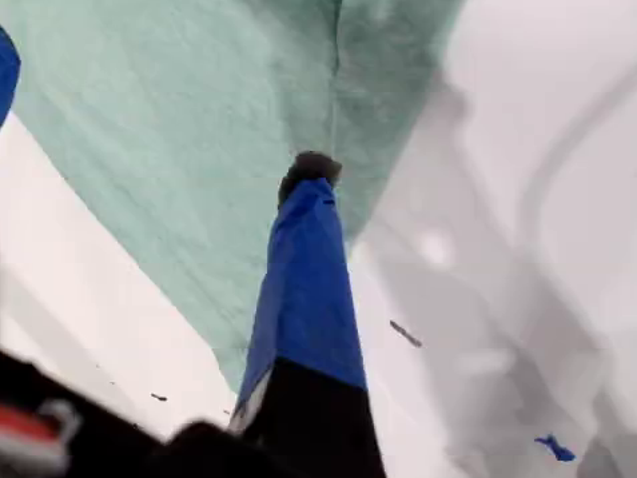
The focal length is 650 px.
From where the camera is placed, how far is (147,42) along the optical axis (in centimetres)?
27.5

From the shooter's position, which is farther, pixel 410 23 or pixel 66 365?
pixel 66 365

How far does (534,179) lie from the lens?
229mm

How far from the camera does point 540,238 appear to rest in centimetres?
23.5

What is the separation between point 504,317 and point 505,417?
43 millimetres

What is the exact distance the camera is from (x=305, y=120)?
0.831 feet

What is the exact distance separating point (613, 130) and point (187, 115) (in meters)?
0.164

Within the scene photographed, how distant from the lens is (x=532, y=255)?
23.8 cm

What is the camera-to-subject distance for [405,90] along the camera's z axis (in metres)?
0.234

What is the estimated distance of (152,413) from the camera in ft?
1.178

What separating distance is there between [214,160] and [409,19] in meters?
0.103

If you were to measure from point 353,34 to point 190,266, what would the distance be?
0.137 metres

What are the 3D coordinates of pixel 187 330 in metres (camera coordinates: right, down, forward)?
(-0.066, 0.046, 0.327)

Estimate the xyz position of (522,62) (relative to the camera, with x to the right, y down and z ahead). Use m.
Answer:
(0.067, -0.058, 0.218)

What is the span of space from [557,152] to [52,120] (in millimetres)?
234

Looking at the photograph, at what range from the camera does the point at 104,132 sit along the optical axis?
0.998 ft

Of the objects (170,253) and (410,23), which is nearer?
(410,23)

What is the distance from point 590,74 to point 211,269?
0.177 metres

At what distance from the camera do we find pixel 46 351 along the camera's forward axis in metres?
0.383

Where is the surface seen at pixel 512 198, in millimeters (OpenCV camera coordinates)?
(68, -14, 234)
